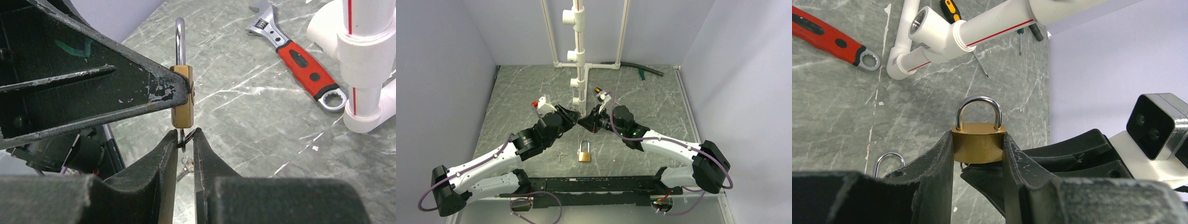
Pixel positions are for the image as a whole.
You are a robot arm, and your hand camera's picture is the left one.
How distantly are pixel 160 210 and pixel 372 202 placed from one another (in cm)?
27.3

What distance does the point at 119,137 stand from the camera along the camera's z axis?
0.485 m

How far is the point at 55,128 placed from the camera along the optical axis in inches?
4.05

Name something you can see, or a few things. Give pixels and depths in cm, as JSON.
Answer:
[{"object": "small brass padlock", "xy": [182, 106], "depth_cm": 11.9}]

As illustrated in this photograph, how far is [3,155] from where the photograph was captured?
661 mm

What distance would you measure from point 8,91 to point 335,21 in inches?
7.82

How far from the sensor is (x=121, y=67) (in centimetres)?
11.1

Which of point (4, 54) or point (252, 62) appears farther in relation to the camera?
point (252, 62)

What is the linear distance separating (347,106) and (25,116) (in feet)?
0.936

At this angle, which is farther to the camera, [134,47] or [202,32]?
[134,47]

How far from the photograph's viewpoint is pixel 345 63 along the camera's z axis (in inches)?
6.89

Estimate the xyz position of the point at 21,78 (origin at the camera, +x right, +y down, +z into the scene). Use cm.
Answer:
(-8.1, -1.5, 10.9)

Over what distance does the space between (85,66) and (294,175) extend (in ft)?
0.917

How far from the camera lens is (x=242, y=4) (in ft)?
1.579

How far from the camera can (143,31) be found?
60.8 cm

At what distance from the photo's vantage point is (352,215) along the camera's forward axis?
0.031m

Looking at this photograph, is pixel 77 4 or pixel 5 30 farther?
pixel 77 4

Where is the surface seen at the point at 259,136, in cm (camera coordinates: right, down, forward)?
(8.7, 3.4, 35.0)
